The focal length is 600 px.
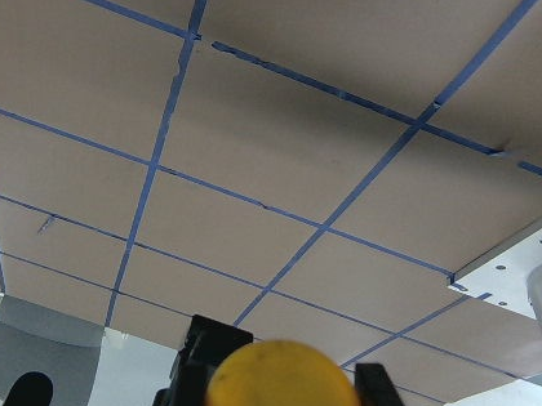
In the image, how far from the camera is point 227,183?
758 mm

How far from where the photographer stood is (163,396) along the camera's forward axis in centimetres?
26.5

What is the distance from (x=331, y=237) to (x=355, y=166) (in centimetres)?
16.8

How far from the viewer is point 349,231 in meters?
0.80

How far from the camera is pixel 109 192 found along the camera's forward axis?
33.02 inches

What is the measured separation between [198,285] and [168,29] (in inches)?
22.90

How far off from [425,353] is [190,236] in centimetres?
49.3

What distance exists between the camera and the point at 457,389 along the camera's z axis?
1213mm

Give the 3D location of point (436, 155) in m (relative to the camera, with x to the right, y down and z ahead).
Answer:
(0.173, -0.050, 0.632)

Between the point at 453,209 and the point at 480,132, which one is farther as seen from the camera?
the point at 453,209

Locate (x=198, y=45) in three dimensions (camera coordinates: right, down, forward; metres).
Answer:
(-0.070, -0.151, 0.565)

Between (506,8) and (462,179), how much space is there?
0.23 metres

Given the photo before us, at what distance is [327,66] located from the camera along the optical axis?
1.826 ft

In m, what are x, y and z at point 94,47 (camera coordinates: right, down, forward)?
(-0.180, -0.159, 0.595)

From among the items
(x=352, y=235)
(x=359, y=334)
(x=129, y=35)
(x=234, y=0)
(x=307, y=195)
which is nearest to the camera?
(x=234, y=0)

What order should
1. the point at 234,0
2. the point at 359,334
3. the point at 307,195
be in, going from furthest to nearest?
the point at 359,334, the point at 307,195, the point at 234,0

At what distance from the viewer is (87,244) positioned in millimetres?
1002

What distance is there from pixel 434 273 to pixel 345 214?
0.18 metres

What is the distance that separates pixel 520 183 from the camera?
643mm

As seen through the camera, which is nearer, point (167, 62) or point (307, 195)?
point (167, 62)

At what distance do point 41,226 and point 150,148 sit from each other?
358mm

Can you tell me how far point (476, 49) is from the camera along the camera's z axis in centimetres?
50.8

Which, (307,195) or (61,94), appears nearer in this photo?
(61,94)
